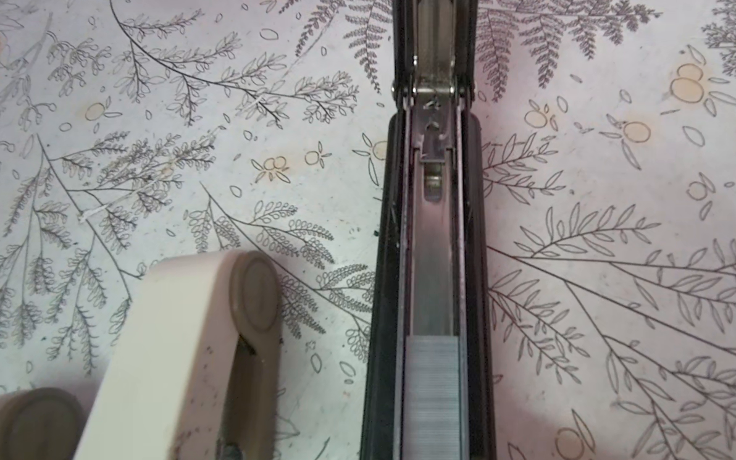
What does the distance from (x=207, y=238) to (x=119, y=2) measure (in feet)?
0.484

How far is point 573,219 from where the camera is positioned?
12.5 cm

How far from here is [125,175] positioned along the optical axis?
0.608ft

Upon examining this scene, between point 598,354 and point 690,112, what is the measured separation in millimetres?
86

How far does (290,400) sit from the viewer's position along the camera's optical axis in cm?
12.9

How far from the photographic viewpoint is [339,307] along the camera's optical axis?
0.136 meters

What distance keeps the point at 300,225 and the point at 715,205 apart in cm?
13.6

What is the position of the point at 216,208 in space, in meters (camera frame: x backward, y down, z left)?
(-0.166, -0.007, 0.055)

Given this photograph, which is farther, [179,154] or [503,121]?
[179,154]

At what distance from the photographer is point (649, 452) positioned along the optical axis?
95mm

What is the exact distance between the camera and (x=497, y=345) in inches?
4.59

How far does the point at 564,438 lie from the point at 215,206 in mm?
139

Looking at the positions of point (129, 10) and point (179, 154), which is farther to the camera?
point (129, 10)

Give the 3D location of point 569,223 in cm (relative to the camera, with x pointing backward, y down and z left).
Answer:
(-12.5, -0.2, -6.5)

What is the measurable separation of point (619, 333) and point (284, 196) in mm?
120

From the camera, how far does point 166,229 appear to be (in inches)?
6.63

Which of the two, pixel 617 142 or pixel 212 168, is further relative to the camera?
pixel 212 168

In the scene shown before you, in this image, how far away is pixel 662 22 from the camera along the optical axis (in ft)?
0.475

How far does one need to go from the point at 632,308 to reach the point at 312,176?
0.115 metres

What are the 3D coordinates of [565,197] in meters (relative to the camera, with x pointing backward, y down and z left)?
(-0.129, -0.010, -0.065)

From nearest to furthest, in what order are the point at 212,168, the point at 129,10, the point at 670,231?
the point at 670,231 → the point at 212,168 → the point at 129,10

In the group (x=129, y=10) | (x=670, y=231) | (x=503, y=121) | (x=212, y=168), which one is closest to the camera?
(x=670, y=231)

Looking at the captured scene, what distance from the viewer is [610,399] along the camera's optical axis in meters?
0.102
